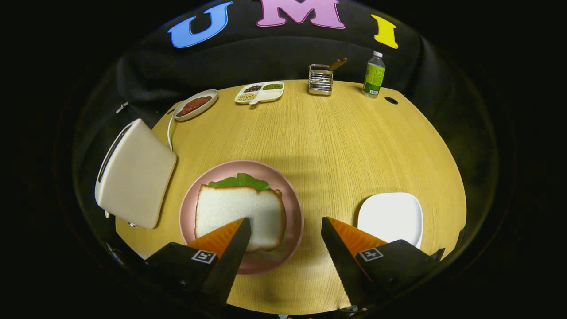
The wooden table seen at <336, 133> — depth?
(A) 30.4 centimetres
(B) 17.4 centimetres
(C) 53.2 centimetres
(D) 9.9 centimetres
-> A
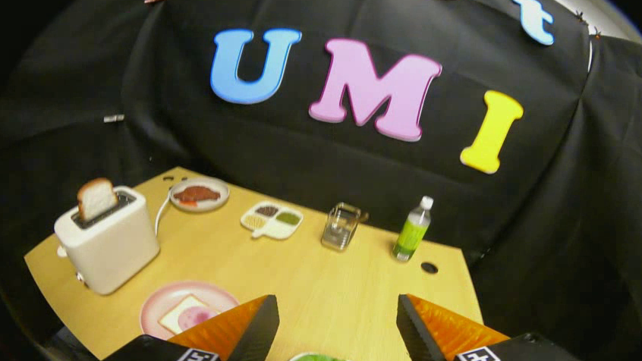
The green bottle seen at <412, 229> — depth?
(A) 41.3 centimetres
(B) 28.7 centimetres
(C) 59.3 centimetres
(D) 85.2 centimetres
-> C
